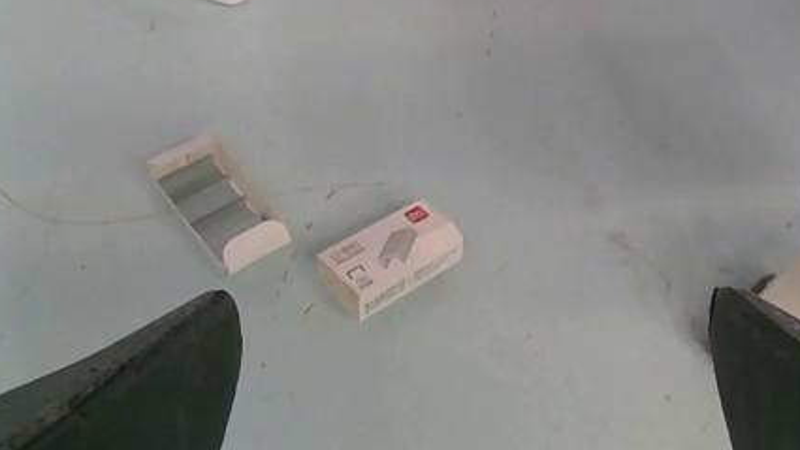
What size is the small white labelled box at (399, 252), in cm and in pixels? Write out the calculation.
True size ≈ 5.8 cm
Edges: (331, 293), (451, 222)
Size in the image = √((451 − 331)² + (293 − 222)²) = 139 px
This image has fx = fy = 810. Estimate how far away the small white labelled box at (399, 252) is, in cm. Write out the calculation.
Distance from the camera = focal length × true size ÷ size in the image = 810 × 5.8 ÷ 139 = 33.8 cm
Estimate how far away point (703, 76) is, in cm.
47.0
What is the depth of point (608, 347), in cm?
35.5
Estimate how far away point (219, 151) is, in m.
0.35
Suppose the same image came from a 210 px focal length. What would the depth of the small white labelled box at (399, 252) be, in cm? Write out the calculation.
Distance from the camera = focal length × true size ÷ size in the image = 210 × 5.8 ÷ 139 = 8.8 cm
